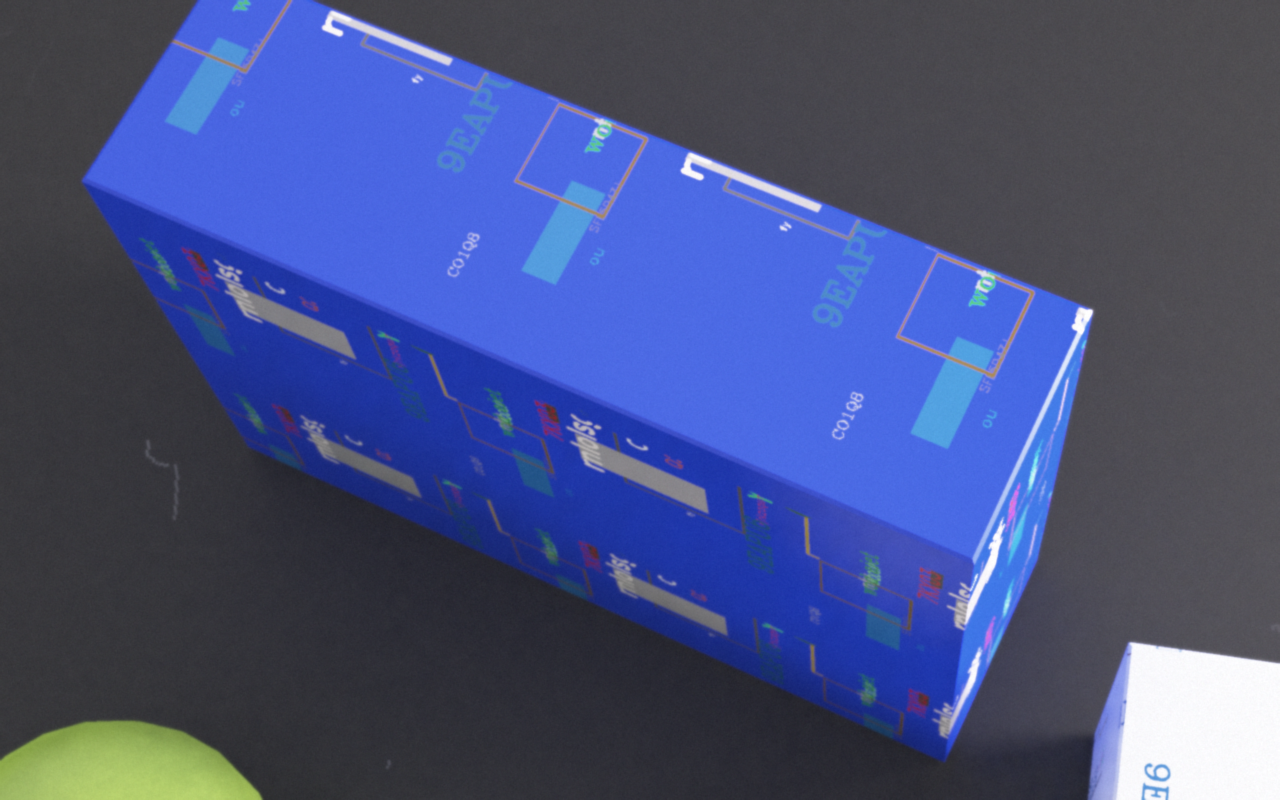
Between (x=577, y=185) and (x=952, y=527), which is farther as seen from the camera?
(x=577, y=185)

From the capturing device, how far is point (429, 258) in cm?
48.1

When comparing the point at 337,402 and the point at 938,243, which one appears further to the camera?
the point at 938,243

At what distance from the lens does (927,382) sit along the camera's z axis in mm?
461

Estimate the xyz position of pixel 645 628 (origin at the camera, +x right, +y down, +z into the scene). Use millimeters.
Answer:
(1, 59, 606)

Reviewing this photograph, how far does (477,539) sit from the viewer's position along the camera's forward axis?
607mm

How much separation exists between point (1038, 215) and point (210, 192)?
0.823ft

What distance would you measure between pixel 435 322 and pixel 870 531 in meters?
0.098

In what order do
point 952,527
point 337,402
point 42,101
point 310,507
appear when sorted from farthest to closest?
1. point 42,101
2. point 310,507
3. point 337,402
4. point 952,527

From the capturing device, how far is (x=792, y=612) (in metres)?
0.531

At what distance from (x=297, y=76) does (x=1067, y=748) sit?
253mm

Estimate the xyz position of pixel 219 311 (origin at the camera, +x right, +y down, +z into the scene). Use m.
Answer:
(-0.096, -0.020, 0.534)

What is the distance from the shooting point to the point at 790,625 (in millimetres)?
541

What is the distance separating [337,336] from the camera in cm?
50.8

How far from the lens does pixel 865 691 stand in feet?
1.841

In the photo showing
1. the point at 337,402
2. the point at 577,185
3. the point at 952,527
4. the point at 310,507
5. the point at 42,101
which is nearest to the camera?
the point at 952,527

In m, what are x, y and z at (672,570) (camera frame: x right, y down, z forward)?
(0.008, 0.040, 0.547)

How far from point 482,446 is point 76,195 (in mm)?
201

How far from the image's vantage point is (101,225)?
66.6cm

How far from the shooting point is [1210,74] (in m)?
0.656

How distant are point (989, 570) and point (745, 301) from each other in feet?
0.249

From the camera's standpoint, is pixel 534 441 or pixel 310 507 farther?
pixel 310 507

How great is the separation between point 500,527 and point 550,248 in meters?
0.124
